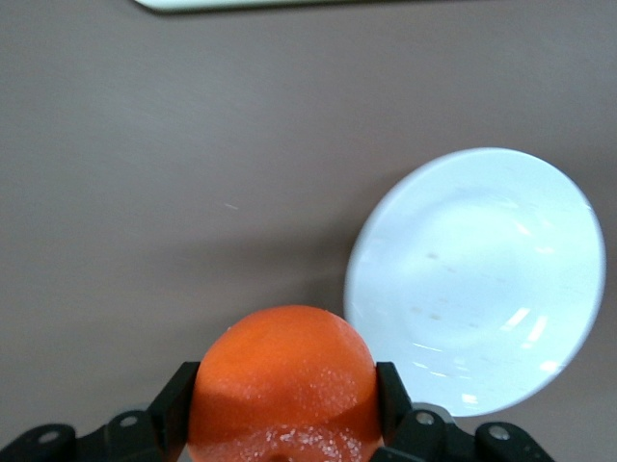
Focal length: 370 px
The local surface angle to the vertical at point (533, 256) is 74°.
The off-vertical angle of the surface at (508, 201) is 62°.
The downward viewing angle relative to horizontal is 78°.
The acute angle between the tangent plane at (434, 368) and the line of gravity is 78°.
